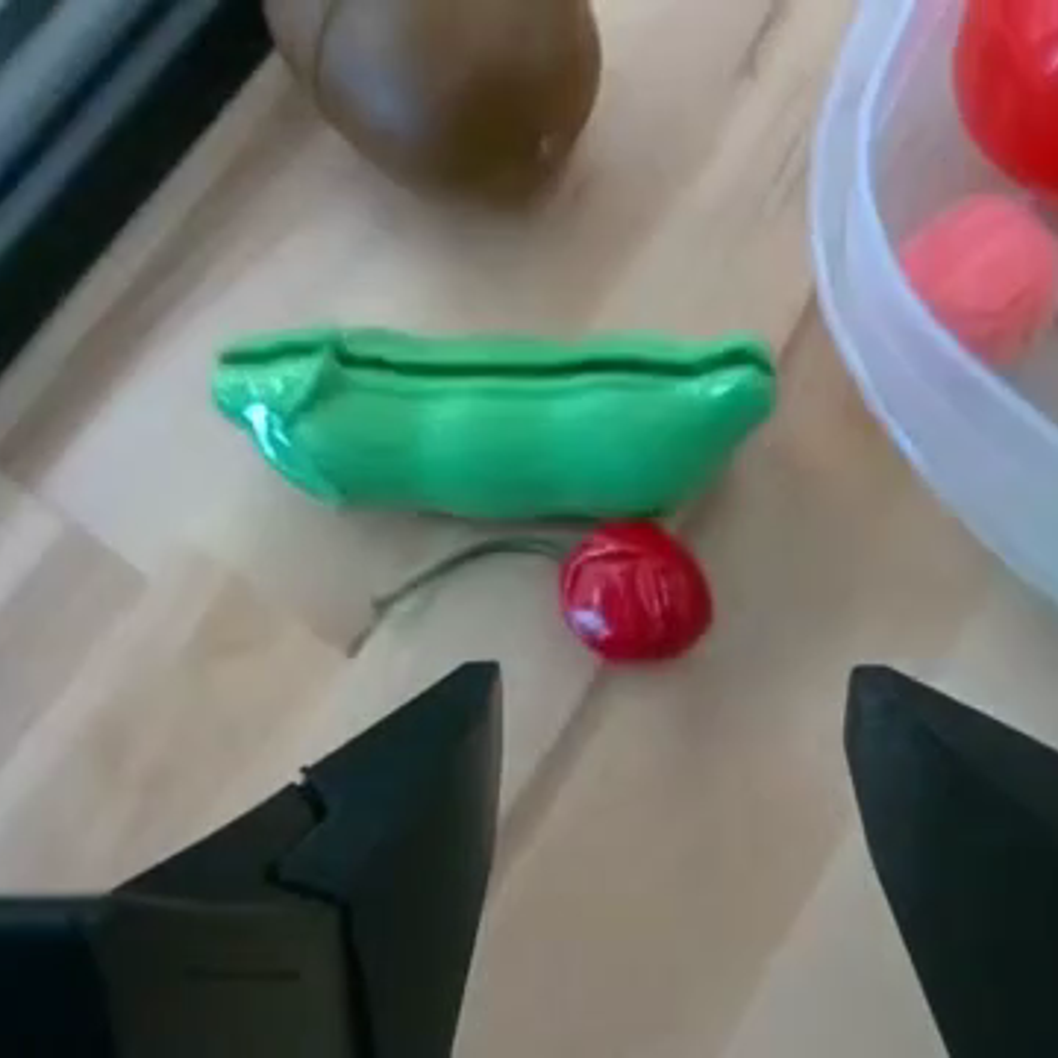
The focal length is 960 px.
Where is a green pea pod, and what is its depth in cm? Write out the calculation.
Position in the image: (474, 427)
Edges: (232, 419), (749, 430)
Span in pixels = sqrt((749 - 232)^2 + (430 - 419)^2) = 517 px
Actual span ≈ 8.5 cm
Depth = focal length * actual span / span in pixels = 960 * 8.5 / 517 = 15.8 cm
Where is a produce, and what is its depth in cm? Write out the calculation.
Position in the image: (454, 83)
Edges: (318, 99), (592, 99)
Span in pixels = 592 - 318 = 274 px
Actual span ≈ 4.9 cm
Depth = focal length * actual span / span in pixels = 960 * 4.9 / 274 = 17.2 cm
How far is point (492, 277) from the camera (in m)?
0.190
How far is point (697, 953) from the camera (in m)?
0.153
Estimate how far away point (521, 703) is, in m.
0.166
